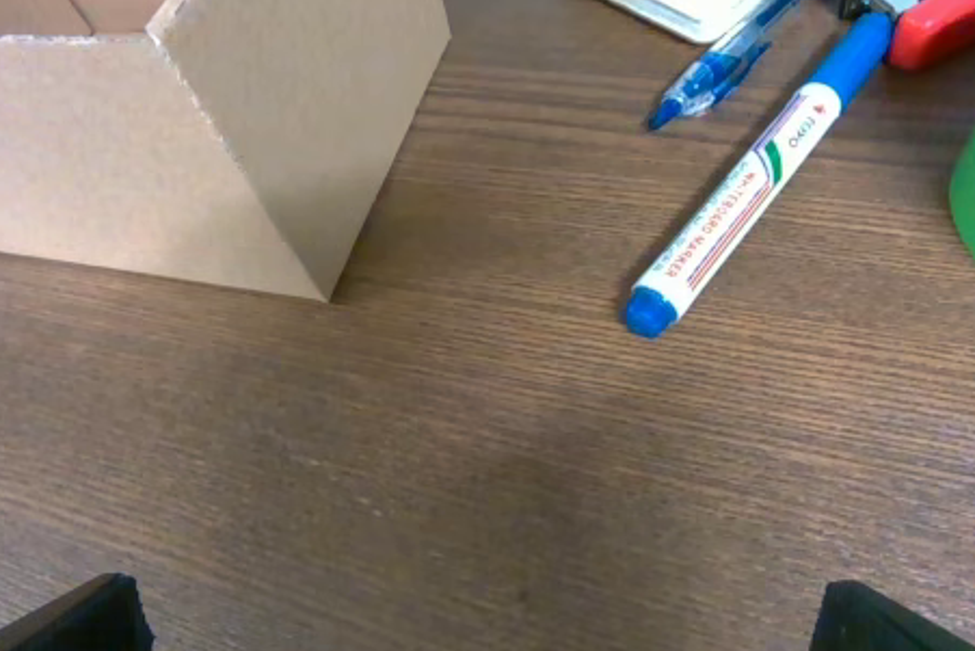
Compared with the jaws, the box at (135, 117) is further to the left in the image.
camera-frame move from the box at (135, 117) to the marker at (669, 288): 13.7 cm to the right, 4.0 cm down and 2.3 cm forward
